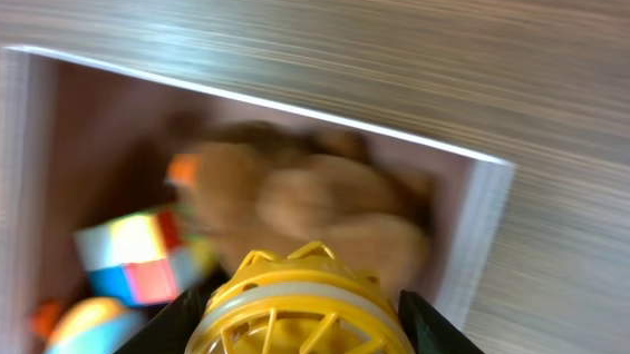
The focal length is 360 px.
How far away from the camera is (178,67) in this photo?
0.747 feet

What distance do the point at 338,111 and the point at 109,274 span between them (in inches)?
6.26

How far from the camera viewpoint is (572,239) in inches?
7.80

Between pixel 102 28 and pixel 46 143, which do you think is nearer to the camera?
pixel 46 143

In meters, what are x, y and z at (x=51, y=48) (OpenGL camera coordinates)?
(-0.184, 0.090, -0.245)

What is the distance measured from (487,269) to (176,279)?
17.5cm

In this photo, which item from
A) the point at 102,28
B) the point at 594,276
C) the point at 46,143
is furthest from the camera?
the point at 102,28

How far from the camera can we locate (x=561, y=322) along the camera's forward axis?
20.6 cm

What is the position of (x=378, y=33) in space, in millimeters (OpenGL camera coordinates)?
(35, 80, -202)

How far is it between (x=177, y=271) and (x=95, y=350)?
5.4cm

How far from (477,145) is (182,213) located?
0.543 feet

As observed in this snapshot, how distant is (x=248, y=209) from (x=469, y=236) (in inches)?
4.98

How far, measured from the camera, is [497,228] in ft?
0.673

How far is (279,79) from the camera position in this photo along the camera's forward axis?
8.52 inches

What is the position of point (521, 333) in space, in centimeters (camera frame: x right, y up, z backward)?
(11.9, -9.1, -21.1)

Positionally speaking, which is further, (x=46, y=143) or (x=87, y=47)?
(x=87, y=47)

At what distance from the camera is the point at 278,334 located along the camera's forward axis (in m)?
0.076

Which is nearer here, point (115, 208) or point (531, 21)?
point (531, 21)

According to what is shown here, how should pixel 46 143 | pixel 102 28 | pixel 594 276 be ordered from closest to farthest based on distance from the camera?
pixel 46 143, pixel 594 276, pixel 102 28

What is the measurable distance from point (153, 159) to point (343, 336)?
20.0cm

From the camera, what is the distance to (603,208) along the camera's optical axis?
19.3 centimetres

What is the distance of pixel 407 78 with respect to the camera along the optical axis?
202 mm

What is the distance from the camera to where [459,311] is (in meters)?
0.216
